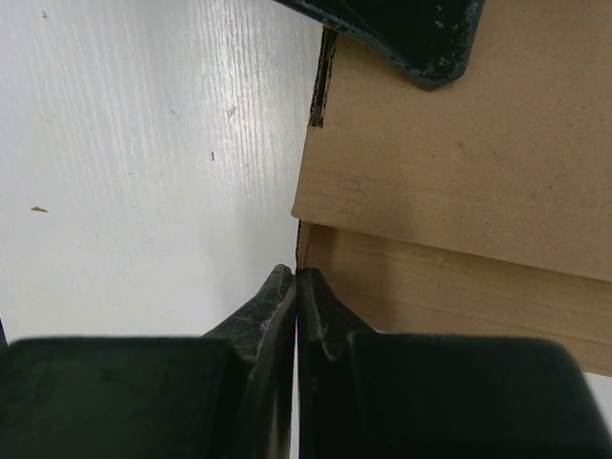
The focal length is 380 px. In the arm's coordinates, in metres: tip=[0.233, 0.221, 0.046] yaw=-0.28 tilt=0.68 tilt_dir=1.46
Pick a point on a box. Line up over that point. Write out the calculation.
Box: pixel (459, 172)
Where the gripper would land: (308, 250)
Error right in the picture ≈ 0.055 m
Error up in the picture ≈ 0.042 m
Picture right, in the arm's axes = (cos(yaw), sin(yaw)) = (cos(-0.28), sin(-0.28)) = (0.961, -0.276)
Picture up, in the arm's axes = (-sin(yaw), cos(yaw)) = (0.276, 0.961)
Move = error right × picture right + error up × picture up = 0.055 × (0.961, -0.276) + 0.042 × (0.276, 0.961) = (0.064, 0.025) m
Goal = tip + move = (0.233, 0.221) + (0.064, 0.025) = (0.297, 0.246) m
Length of the move = √(0.064² + 0.025²) = 0.069 m
Already lined up (within 0.02 m)? 0.069 ≥ 0.02, so no
